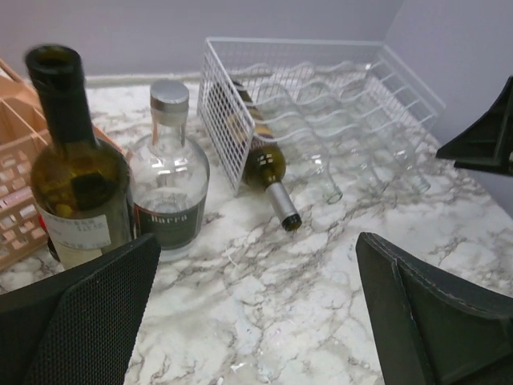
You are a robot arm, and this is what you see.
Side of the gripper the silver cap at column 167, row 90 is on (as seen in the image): left
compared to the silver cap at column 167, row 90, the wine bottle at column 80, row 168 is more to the left in this shot.
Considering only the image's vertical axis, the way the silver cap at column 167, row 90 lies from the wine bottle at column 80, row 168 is up.
